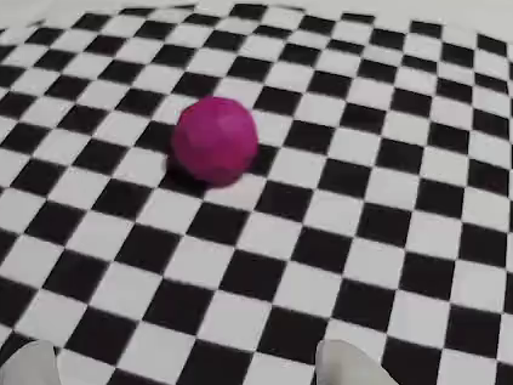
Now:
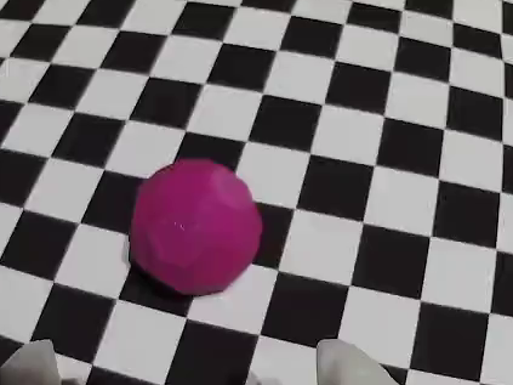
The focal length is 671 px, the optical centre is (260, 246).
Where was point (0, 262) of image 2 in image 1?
[73, 164]
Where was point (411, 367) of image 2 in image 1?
[355, 236]
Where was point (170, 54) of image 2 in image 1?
[200, 59]
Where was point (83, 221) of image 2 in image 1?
[134, 146]
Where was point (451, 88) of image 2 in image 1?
[395, 89]
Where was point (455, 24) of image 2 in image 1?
[404, 54]
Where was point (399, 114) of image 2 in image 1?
[356, 101]
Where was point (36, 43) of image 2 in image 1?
[103, 45]
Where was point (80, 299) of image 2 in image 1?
[129, 187]
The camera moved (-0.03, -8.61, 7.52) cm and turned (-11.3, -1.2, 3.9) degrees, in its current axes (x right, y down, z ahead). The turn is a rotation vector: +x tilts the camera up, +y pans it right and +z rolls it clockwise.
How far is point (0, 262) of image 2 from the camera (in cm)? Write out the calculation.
Same point in image 1: (73, 164)
Lens distortion: too large to triangulate
Estimated depth ~ 18.6 cm
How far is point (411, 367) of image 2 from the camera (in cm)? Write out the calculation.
Same point in image 1: (355, 236)
Lens distortion: too large to triangulate
Estimated depth ~ 16.7 cm
